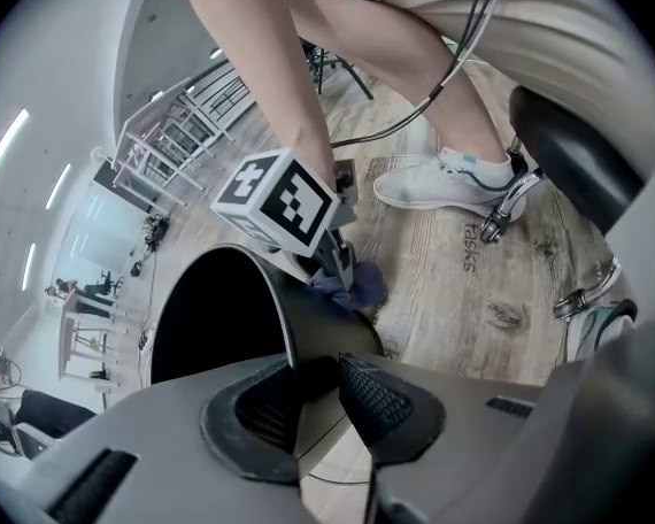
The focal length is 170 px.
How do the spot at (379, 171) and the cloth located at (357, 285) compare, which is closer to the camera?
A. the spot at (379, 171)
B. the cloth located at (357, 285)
B. the cloth located at (357, 285)
